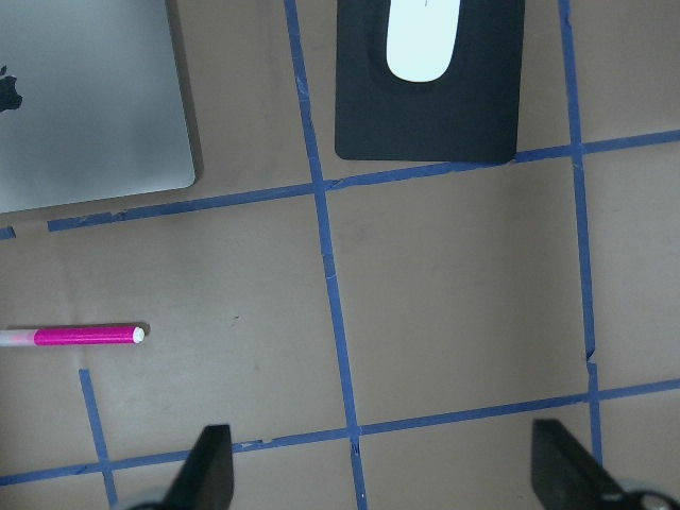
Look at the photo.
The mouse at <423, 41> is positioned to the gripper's right.
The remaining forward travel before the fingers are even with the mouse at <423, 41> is 0.28 m.
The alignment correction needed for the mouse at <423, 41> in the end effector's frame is 0.06 m right and 0.22 m up.
